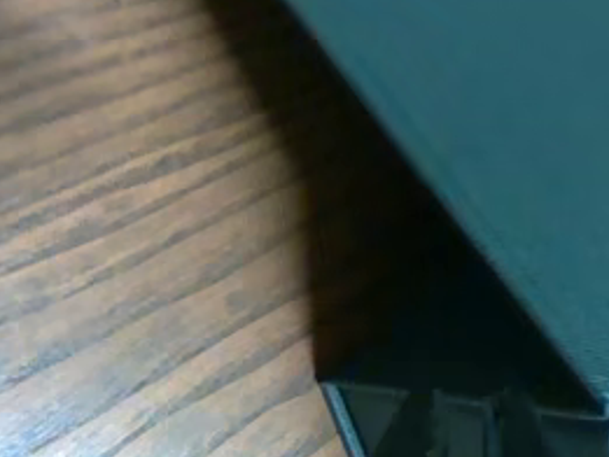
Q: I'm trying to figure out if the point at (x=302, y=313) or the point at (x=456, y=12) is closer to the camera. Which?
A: the point at (x=456, y=12)
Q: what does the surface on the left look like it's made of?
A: It looks like wood, with dark grain lines running across it.
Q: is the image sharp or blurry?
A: It's fairly blurry, with soft detail across the frame.
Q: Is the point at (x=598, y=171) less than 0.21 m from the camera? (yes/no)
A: yes
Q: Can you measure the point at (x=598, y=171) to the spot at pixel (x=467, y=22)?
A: 0.045 m
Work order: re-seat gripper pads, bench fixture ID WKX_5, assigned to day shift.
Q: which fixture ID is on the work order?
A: WKX_5
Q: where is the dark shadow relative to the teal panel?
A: The shadow is beneath the teal panel, along its lower-left edge.
